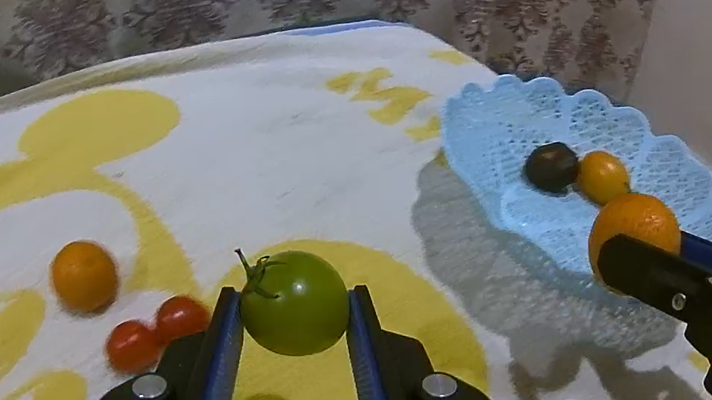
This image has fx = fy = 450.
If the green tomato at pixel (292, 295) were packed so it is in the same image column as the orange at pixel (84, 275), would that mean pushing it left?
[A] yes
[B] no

A

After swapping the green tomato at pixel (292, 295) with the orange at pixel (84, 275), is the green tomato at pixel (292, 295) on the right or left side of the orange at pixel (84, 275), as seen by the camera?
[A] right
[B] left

B

